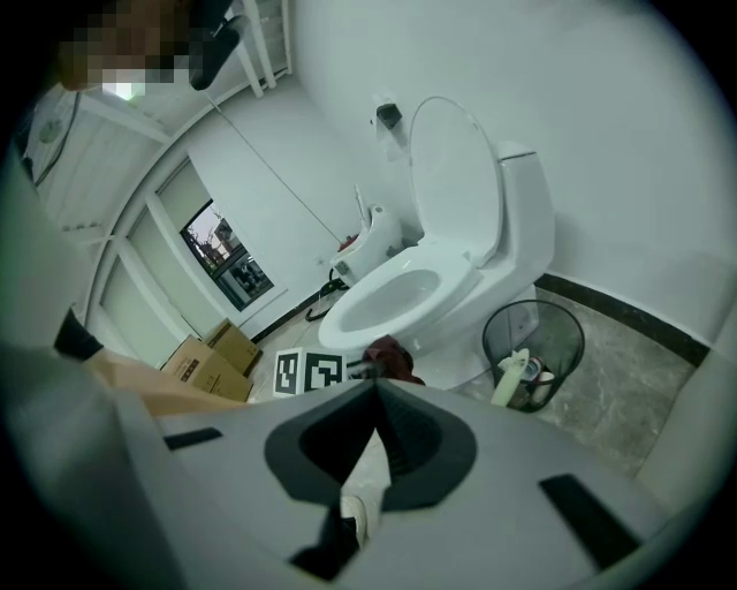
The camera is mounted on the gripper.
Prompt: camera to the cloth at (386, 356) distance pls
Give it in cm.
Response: 31.3 centimetres.

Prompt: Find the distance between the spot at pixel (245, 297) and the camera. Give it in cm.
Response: 208.6 centimetres.

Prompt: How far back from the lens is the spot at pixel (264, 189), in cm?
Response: 158.7 centimetres.

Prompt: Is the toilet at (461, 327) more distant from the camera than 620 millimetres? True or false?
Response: False.

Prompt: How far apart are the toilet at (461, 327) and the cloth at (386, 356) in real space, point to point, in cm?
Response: 18.2 centimetres.

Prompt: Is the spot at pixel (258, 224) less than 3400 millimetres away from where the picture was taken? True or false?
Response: True.

